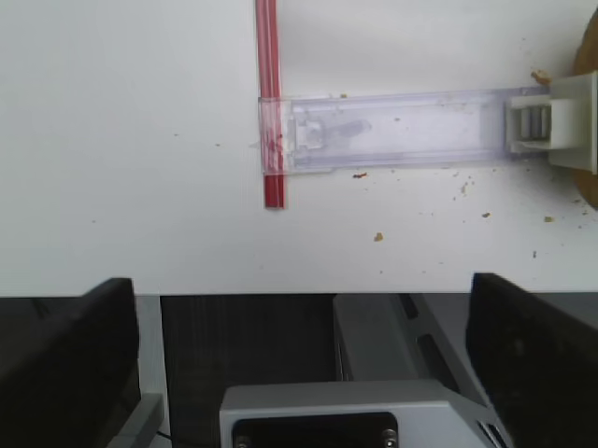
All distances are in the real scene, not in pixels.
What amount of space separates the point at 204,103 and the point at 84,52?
65 millimetres

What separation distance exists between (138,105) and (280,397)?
0.553 ft

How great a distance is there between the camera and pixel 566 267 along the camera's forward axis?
0.239 m

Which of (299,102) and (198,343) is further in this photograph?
(198,343)

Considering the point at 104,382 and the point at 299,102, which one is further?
the point at 299,102

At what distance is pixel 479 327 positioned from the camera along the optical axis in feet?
0.371

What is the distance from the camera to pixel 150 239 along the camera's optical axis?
0.815 feet

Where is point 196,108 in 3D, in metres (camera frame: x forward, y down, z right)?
(0.235, -0.048, -0.053)

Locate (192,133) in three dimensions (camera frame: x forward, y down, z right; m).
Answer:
(0.238, -0.036, -0.056)

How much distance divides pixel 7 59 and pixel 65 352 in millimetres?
209

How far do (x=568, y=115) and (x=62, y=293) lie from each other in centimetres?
26.4

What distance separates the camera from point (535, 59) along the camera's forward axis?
0.222 m

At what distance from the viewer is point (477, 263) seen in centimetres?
24.1

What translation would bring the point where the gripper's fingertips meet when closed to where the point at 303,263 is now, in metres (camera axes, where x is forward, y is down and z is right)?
(0.125, 0.005, 0.001)

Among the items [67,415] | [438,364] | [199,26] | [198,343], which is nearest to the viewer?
[67,415]

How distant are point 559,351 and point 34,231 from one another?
0.255 metres

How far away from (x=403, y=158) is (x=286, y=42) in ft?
0.270

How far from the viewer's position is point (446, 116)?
0.229 m

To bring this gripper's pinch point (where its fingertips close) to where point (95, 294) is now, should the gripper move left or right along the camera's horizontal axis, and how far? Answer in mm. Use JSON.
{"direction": "left", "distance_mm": 47}

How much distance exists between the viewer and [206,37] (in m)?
0.229

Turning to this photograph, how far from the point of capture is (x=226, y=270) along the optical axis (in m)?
0.249

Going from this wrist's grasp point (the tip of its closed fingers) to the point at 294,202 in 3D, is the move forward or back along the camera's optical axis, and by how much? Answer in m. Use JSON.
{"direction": "forward", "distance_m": 0.120}

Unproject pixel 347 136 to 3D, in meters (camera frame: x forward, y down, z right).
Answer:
(0.233, -0.034, 0.024)

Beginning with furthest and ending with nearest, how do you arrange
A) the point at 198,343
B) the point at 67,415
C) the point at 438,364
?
1. the point at 198,343
2. the point at 438,364
3. the point at 67,415

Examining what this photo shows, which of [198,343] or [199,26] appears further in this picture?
[198,343]

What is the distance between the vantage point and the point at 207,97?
234 millimetres

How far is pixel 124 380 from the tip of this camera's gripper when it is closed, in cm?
4.7
